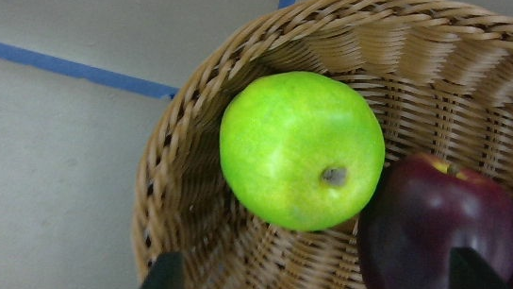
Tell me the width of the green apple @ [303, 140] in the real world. 81 millimeters
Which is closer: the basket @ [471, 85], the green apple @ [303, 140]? The green apple
